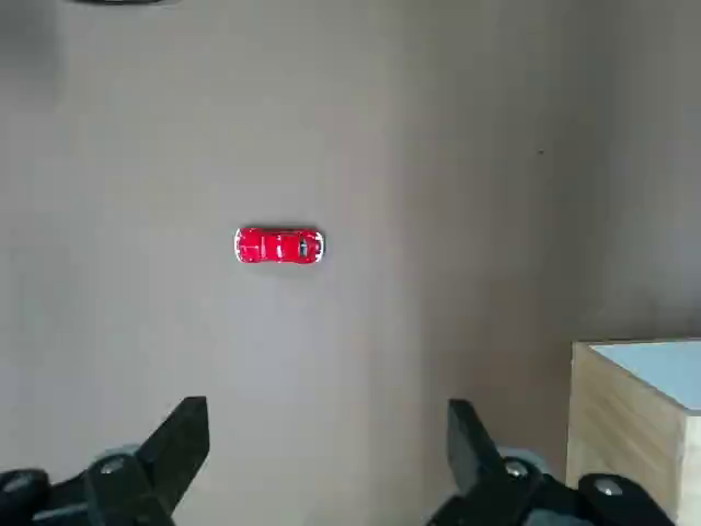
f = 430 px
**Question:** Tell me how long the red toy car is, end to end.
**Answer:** ~117 mm

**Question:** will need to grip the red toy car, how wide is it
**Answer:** ~40 mm

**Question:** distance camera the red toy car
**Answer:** ~555 mm

